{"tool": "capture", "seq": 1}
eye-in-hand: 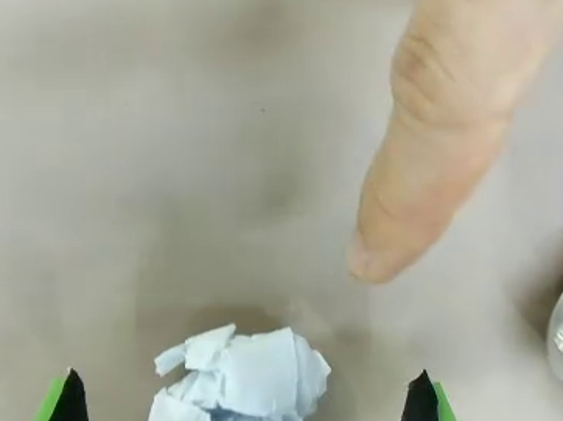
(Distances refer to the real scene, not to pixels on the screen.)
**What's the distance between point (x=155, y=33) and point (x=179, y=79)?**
0.6 inches

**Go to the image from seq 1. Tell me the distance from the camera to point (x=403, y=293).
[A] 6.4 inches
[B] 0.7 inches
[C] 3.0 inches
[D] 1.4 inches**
[A]

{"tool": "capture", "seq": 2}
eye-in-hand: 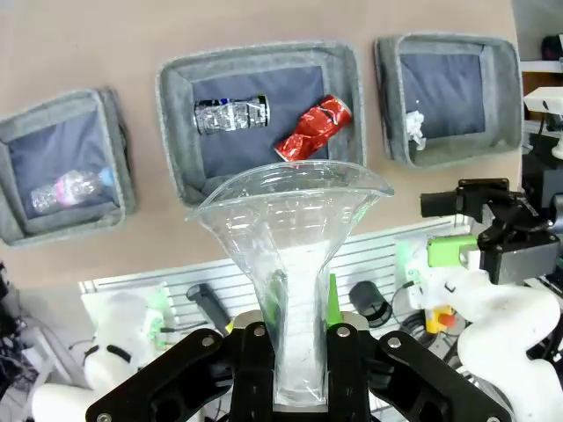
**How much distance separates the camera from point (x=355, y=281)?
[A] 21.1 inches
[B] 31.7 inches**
[B]

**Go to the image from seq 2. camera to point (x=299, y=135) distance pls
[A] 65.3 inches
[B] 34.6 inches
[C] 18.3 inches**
[C]

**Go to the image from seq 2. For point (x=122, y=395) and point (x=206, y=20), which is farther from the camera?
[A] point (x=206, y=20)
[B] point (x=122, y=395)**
[A]

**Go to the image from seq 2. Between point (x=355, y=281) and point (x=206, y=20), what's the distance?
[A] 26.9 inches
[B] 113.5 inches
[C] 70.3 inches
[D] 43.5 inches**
[A]

